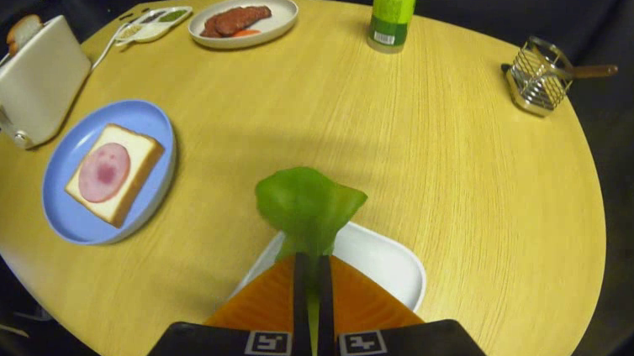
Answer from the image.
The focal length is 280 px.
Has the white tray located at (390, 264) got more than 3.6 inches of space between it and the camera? yes
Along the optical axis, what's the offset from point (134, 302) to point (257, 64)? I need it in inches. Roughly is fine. roughly 7 inches
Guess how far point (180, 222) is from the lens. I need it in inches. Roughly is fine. roughly 9 inches
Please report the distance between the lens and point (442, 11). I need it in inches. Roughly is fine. roughly 19 inches
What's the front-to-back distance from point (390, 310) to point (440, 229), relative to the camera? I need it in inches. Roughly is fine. roughly 5 inches
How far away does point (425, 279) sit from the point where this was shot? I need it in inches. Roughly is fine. roughly 8 inches
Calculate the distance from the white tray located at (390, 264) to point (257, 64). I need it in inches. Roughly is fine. roughly 13 inches
